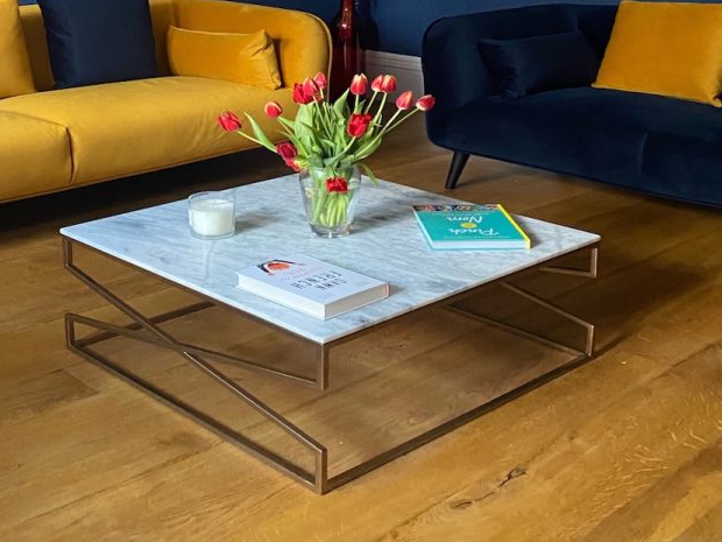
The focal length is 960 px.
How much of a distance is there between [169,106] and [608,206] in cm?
174

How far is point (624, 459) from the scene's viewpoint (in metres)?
2.05

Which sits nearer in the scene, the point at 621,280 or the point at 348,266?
the point at 348,266

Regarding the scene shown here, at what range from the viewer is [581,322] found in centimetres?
251

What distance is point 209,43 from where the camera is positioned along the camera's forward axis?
3968 mm

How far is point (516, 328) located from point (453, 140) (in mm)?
1505

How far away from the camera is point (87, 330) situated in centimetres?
257

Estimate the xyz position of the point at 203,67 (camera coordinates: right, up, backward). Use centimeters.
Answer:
(-66, 85, -399)

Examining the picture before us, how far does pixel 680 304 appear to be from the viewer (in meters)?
2.88

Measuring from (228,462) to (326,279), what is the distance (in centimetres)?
43

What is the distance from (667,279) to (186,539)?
6.29 ft

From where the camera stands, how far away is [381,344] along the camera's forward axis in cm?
254

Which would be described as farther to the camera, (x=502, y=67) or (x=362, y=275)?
(x=502, y=67)

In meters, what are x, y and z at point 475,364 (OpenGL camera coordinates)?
(0.29, -0.23, -2.45)

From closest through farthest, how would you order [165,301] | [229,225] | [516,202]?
1. [229,225]
2. [165,301]
3. [516,202]

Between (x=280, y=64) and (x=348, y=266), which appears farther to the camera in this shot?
(x=280, y=64)

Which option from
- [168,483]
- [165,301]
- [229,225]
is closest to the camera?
[168,483]

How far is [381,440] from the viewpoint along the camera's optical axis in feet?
6.85

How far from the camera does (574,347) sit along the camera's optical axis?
2561mm

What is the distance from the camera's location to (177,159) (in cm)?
355

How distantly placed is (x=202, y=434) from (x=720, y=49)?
109 inches

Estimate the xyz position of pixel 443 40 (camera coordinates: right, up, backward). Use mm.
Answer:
(328, 924, -3896)

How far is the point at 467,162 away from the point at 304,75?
3.03 feet
